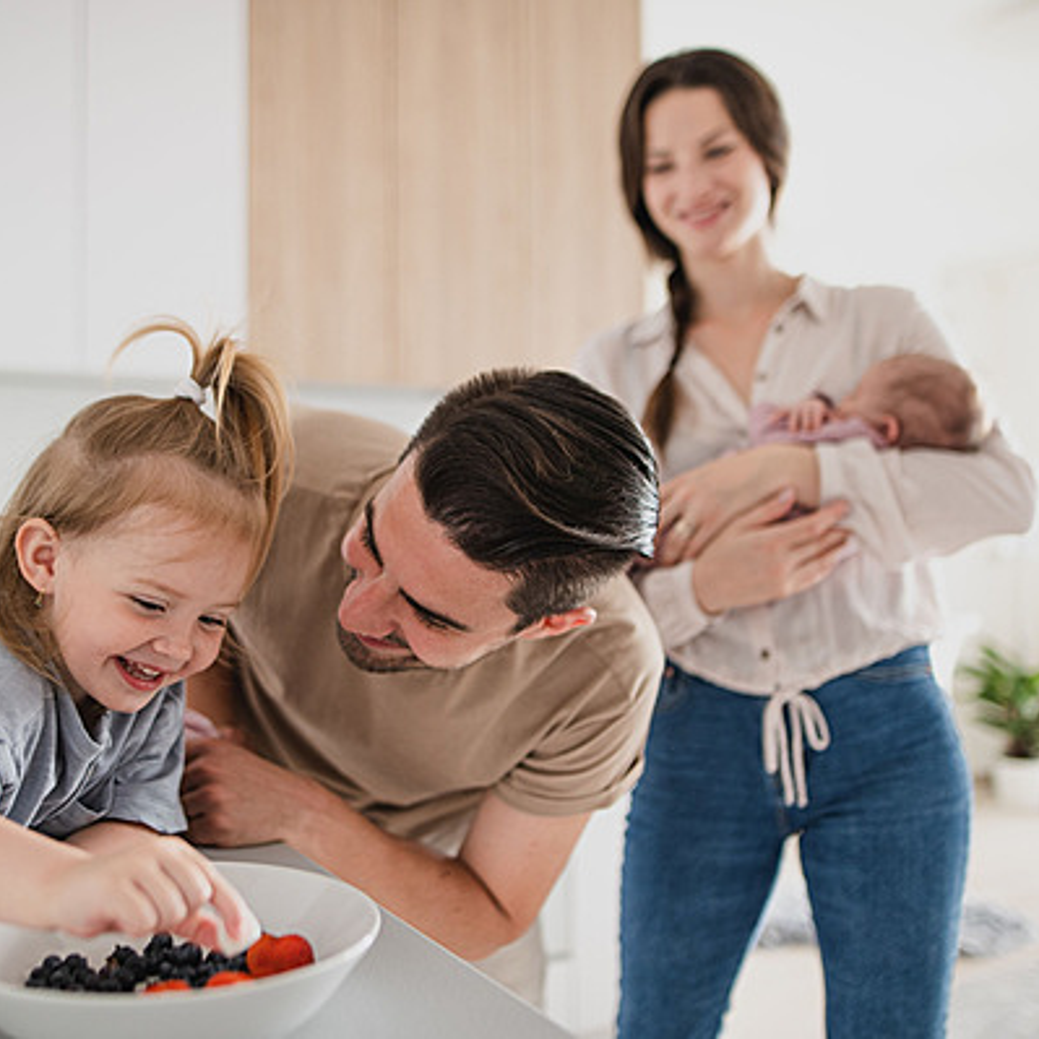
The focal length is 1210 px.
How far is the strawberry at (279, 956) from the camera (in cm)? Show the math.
Edge pixels: (245, 959), (312, 947)
Physical span ≈ 3.8 cm
Span in pixels = √((312 − 245)² + (959 − 947)²) = 68 px
Depth = focal length × physical span ÷ span in pixels = 1210 × 3.8 ÷ 68 = 67.6 cm
